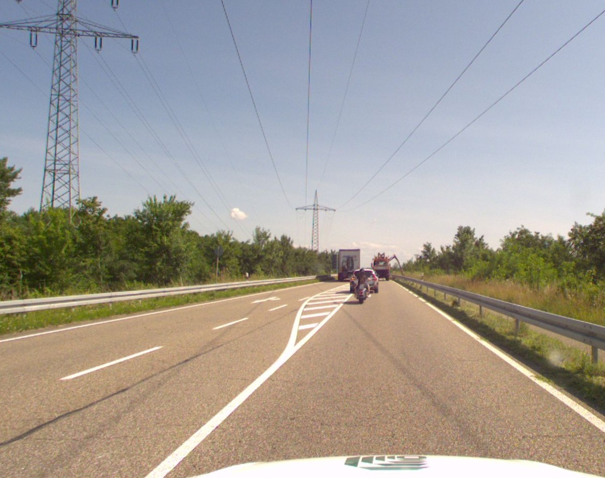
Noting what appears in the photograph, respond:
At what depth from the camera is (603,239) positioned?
29915 millimetres

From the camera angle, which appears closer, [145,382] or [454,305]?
[145,382]

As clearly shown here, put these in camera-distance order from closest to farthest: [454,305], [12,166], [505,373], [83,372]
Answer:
[505,373], [83,372], [454,305], [12,166]

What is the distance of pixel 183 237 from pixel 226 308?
620 inches

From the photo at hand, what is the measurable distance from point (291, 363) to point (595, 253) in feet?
97.8

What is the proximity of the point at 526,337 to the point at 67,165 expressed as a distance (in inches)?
2117

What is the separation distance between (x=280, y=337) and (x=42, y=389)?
17.7ft

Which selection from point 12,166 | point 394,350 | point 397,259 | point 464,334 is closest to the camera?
point 394,350

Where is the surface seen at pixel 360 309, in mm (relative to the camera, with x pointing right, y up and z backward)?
(2333, -2682, -19032)

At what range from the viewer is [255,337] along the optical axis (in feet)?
37.9

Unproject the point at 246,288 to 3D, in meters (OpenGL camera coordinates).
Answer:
(-3.35, -3.26, -33.45)

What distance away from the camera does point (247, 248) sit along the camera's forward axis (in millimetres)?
56395

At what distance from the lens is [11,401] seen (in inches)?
255

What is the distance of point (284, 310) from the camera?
19.2m

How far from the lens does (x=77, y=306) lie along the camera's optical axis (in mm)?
16549

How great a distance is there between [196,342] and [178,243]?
2258cm

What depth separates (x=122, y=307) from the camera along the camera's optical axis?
18416 mm

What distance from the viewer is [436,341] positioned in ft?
33.3

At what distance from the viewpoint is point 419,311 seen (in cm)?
1744

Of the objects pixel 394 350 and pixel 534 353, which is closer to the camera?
pixel 534 353

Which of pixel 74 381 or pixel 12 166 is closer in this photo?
pixel 74 381

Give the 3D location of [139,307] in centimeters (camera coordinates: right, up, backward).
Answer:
(-576, -250, -1941)

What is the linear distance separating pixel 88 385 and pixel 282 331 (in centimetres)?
594
